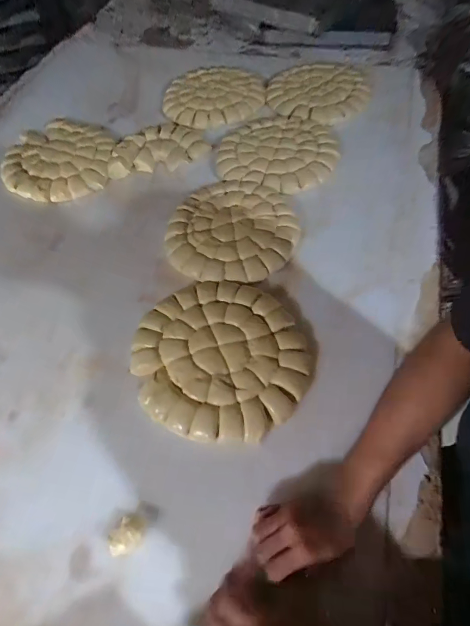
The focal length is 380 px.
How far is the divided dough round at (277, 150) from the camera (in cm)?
90.5
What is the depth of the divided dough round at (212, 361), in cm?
61.7
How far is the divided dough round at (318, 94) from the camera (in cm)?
104.7
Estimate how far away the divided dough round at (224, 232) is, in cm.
76.9
